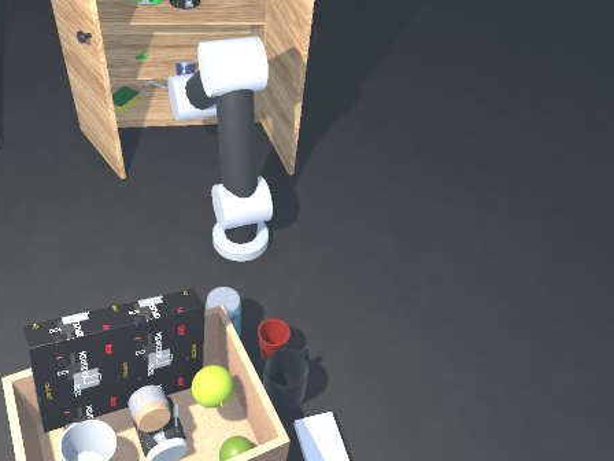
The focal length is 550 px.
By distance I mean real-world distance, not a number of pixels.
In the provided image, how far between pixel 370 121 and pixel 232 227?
772 millimetres

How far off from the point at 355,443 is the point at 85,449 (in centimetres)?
50.6

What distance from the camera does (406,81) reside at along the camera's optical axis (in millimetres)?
2070

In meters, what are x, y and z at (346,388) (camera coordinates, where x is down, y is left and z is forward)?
(0.335, -0.082, 1.162)

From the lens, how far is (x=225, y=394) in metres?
0.967

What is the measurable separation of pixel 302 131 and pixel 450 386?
3.086ft

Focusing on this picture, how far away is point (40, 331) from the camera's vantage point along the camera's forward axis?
2.731 ft

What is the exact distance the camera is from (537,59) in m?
2.298

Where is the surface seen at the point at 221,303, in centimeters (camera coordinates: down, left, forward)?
(14.9, 17.4, 111.5)

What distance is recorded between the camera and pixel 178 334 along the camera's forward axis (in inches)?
36.83

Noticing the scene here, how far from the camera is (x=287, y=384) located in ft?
3.768

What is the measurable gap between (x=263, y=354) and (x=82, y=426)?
385 mm

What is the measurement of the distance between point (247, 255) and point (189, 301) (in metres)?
0.426

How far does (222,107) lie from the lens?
1170 mm

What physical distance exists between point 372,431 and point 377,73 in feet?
4.597

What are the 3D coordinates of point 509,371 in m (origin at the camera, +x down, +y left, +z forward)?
(0.314, -0.451, 1.240)

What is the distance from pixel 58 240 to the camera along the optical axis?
1358 mm

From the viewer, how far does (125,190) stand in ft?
4.955
